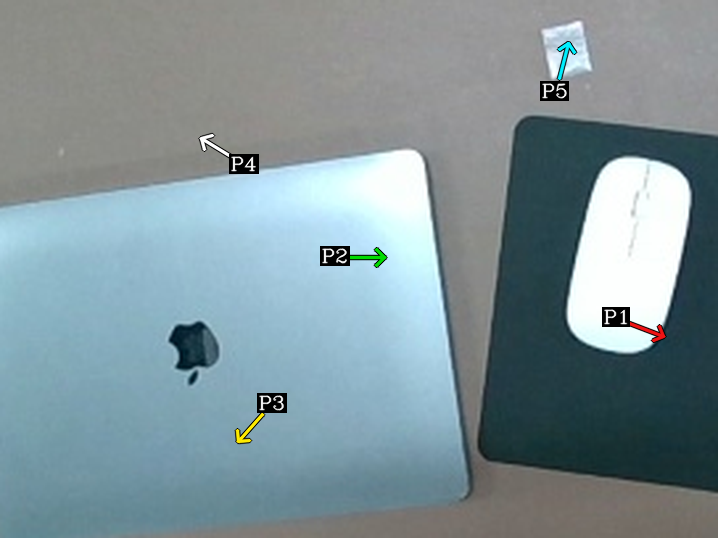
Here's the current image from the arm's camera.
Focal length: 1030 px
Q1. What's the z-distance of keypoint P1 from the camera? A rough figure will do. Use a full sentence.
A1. Keypoint P1 sits 58 centimeters from the camera.

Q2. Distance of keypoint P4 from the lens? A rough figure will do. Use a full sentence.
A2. The camera is separated from keypoint P4 by 63 centimeters.

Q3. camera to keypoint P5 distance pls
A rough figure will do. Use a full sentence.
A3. From where the picture was taken, keypoint P5 is about 58 centimeters away.

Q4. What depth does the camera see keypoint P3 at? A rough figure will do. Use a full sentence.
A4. The z-distance from the camera to keypoint P3 is 62 centimeters.

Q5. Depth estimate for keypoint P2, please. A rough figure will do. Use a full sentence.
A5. Seen from the camera, keypoint P2 lies at a depth of 59 centimeters.

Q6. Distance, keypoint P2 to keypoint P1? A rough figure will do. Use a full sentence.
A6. The actual distance between keypoint P2 and keypoint P1 is close to 17 centimeters.

